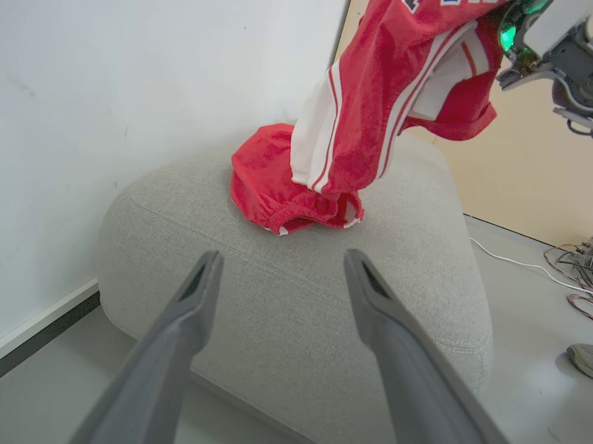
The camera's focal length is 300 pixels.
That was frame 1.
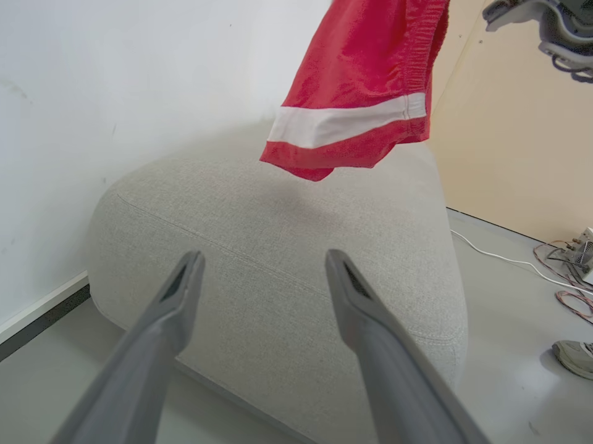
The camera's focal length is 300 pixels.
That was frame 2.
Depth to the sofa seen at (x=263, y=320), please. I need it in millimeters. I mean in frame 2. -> 364
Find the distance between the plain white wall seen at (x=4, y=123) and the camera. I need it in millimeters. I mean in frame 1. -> 343
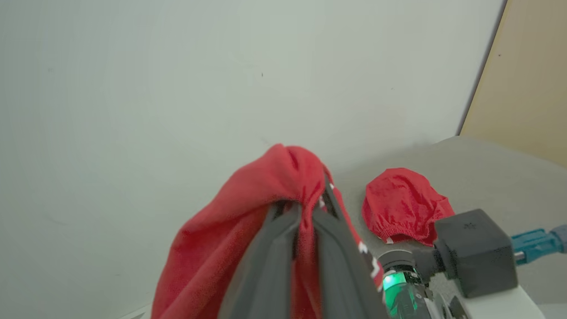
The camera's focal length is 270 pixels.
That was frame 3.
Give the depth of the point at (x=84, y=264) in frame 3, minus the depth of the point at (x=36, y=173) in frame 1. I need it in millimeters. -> 130
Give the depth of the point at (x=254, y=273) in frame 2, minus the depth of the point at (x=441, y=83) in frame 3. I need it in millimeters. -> -838
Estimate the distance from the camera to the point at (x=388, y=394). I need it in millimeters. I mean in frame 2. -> 64
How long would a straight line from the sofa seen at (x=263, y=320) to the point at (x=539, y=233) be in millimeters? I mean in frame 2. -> 1671
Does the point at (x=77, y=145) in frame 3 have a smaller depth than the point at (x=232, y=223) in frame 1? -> No
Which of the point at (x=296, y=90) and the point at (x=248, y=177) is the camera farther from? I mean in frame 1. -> point at (x=296, y=90)
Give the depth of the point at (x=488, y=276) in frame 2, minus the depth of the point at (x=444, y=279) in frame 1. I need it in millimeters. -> 791
